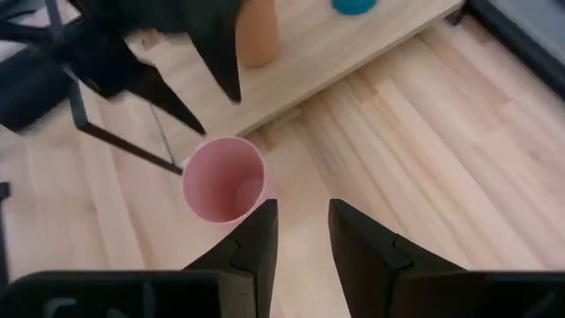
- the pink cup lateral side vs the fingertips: Left
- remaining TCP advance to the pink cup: 21.5 cm
